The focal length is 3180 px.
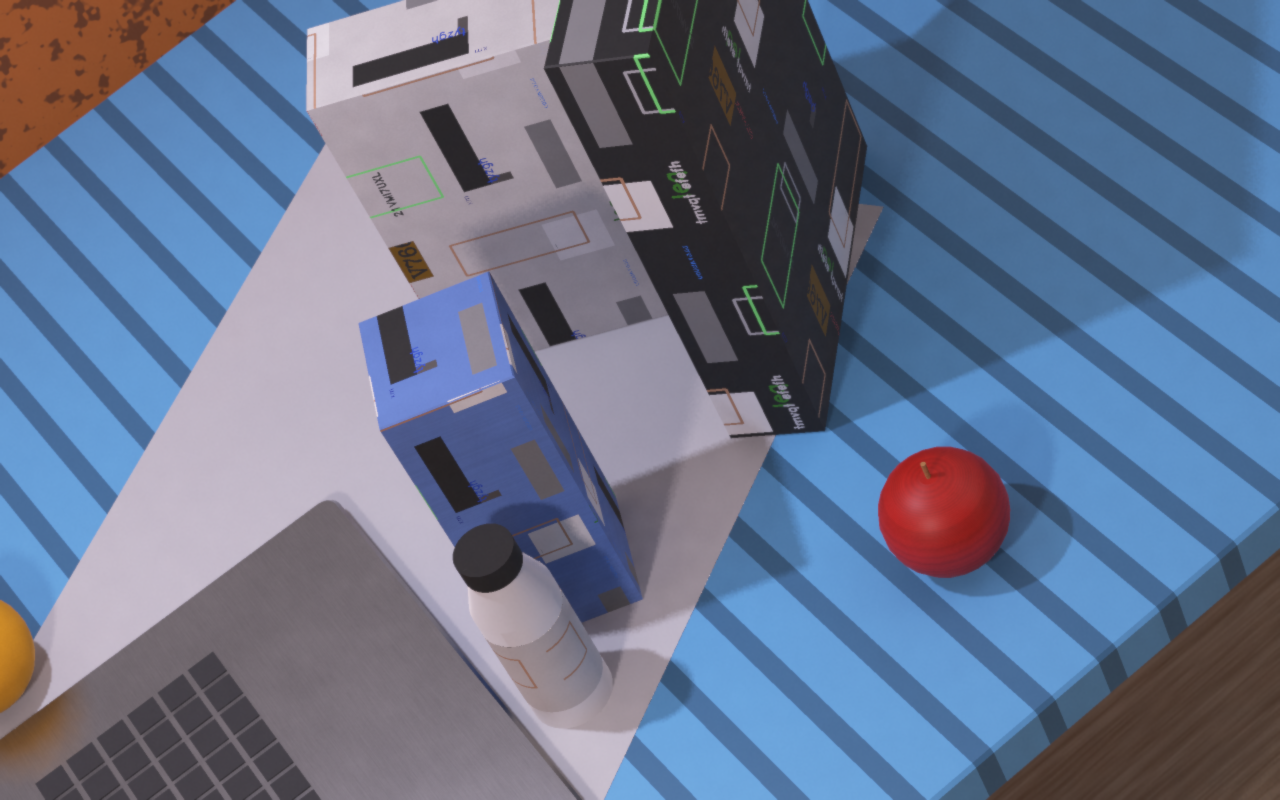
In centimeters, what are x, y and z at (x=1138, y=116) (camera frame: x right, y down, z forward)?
(26.0, -14.8, 166.1)

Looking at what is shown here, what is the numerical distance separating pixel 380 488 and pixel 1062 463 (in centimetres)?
36.7

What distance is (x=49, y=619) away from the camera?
1.694 metres

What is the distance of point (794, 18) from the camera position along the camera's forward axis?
63.07 inches

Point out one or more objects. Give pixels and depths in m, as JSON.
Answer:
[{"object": "box", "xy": [475, 161], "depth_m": 1.587}]

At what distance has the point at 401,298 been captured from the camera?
69.13 inches

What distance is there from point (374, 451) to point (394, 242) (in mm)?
127

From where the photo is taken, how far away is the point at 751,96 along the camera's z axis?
152.6 centimetres

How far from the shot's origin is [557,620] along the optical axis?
1.487 metres

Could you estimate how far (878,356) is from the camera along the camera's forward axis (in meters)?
1.618

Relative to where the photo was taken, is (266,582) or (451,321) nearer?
(451,321)

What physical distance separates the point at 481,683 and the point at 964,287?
1.053 feet

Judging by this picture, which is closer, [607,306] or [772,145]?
[772,145]

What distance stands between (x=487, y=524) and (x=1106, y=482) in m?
0.299

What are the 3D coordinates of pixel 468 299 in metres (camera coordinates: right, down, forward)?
(-0.080, -0.047, 1.476)

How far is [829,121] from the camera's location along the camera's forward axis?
1.646 m

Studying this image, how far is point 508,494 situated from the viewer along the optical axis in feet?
4.901
